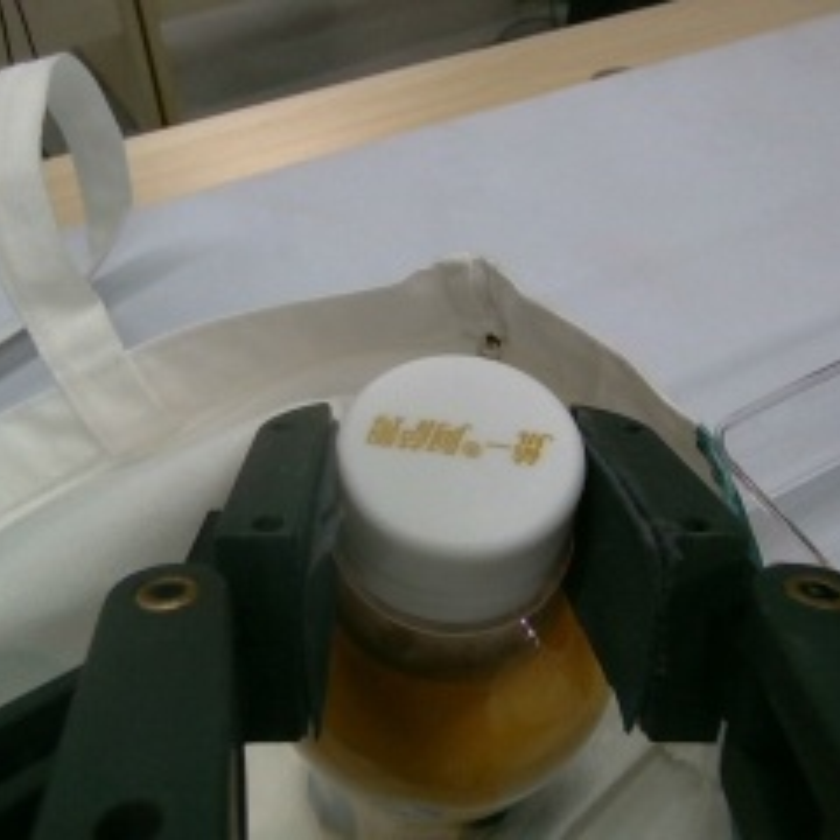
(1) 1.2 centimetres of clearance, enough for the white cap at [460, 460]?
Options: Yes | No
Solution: No
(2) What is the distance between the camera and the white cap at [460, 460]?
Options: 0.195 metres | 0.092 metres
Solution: 0.092 metres
